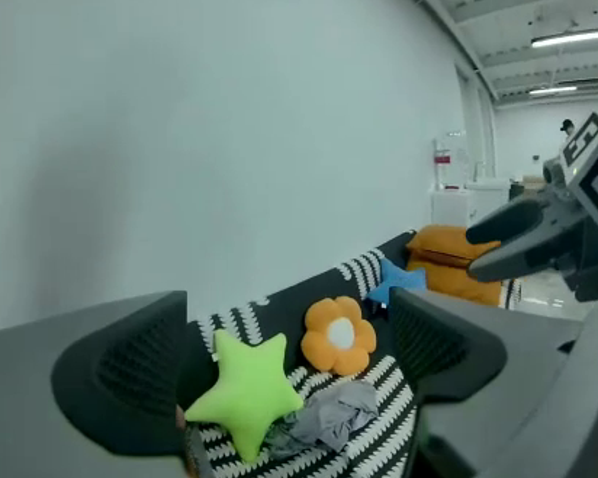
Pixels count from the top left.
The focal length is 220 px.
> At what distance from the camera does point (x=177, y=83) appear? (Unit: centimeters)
49.0 cm
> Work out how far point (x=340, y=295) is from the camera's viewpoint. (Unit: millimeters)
932 mm
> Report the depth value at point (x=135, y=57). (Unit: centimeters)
39.2 cm
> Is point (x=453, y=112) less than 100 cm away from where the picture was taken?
no
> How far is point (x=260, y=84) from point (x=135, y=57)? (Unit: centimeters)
42.9 cm
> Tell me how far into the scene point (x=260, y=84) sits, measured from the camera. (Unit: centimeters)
65.1 cm
